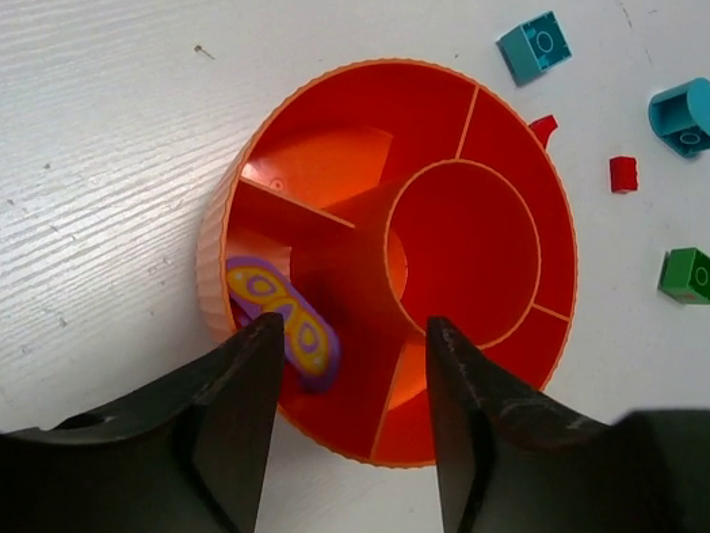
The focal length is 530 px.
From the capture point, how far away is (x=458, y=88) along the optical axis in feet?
0.675

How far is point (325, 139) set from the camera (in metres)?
0.253

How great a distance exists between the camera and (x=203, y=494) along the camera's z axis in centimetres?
8.4

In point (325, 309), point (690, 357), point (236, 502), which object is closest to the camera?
point (236, 502)

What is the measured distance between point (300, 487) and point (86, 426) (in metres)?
0.214

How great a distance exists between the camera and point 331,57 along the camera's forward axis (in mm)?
288

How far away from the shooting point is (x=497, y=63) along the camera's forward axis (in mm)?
335

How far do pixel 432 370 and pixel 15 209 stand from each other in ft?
0.633

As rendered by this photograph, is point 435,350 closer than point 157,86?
Yes

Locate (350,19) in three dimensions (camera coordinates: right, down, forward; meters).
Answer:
(-0.003, -0.137, 0.294)

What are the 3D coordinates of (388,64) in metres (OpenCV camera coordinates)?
(0.012, -0.072, 0.190)

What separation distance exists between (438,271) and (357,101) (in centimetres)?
8.2

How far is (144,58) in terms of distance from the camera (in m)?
0.248

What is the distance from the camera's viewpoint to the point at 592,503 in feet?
0.143

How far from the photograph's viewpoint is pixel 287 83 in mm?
277

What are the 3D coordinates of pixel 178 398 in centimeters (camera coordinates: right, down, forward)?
(-2.9, 2.1, 8.7)

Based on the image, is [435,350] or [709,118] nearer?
[435,350]

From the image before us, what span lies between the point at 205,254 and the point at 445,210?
0.308 ft

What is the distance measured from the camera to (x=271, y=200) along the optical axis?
6.92 inches

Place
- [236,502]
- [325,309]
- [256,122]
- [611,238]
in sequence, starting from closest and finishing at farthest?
[236,502], [325,309], [256,122], [611,238]

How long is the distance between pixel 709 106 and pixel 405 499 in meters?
0.345

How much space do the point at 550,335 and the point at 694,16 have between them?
1.202 feet
